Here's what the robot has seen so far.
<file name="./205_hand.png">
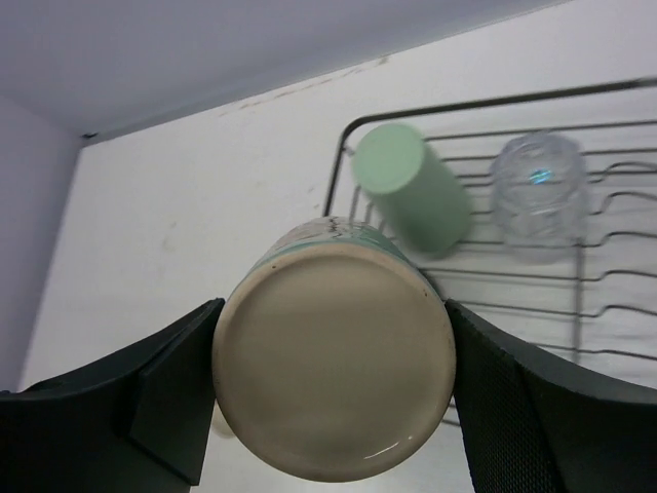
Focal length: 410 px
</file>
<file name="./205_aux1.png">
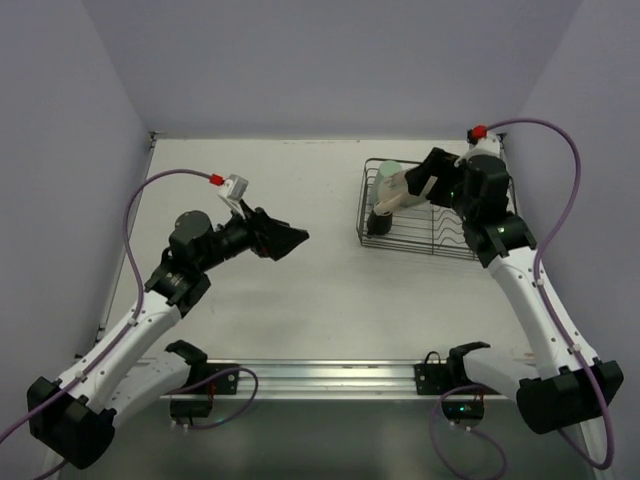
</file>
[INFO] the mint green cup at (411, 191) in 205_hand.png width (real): 0.07 metres
